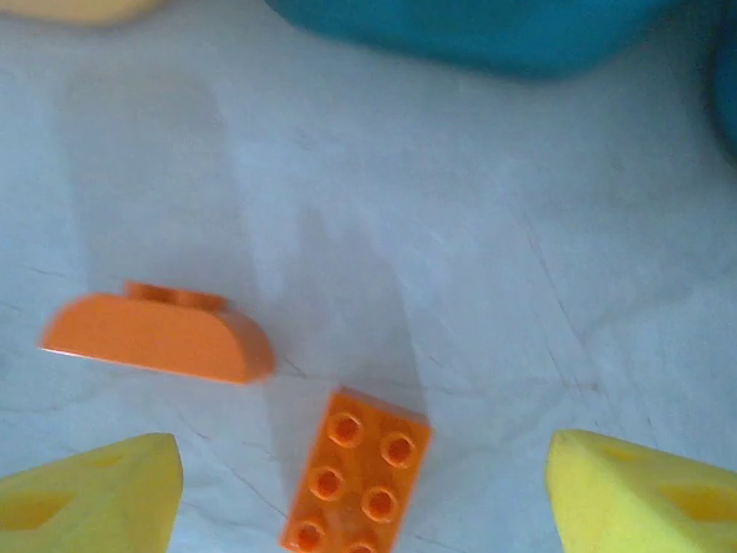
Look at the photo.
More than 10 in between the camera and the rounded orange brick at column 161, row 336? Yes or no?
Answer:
No.
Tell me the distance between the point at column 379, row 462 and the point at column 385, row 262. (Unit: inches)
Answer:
2.5 in.
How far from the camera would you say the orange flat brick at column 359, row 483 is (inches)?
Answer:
5.5 in.
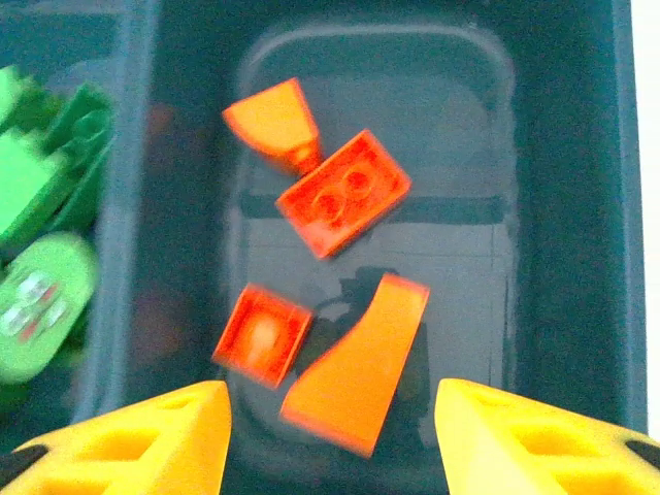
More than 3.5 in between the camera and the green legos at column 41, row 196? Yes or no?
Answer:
Yes.
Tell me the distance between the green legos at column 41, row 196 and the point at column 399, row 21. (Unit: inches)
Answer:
7.4 in.
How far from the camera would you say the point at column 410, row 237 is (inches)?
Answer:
7.6 in.
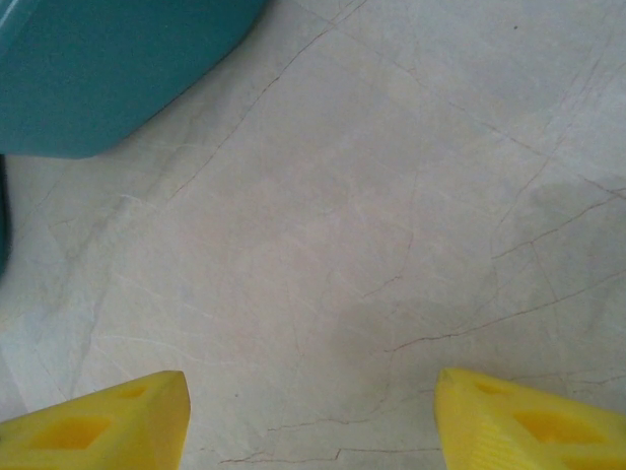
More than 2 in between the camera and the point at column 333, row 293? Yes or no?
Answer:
Yes.
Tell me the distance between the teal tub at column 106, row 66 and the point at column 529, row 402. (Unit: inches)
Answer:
5.0 in.
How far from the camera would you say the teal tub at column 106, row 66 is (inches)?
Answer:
4.2 in.
